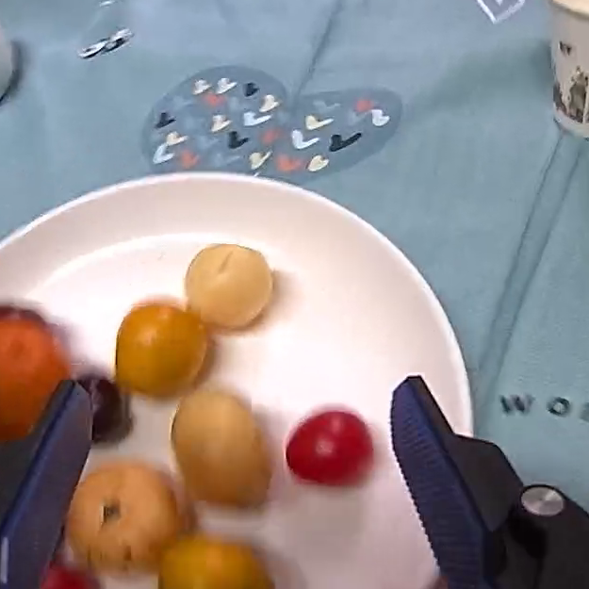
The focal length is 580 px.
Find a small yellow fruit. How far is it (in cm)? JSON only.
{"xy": [228, 283], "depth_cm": 24.1}
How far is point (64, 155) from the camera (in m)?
0.38
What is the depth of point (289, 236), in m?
0.27
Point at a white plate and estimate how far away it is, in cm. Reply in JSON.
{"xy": [353, 321], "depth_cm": 23.9}
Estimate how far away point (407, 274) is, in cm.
22.8
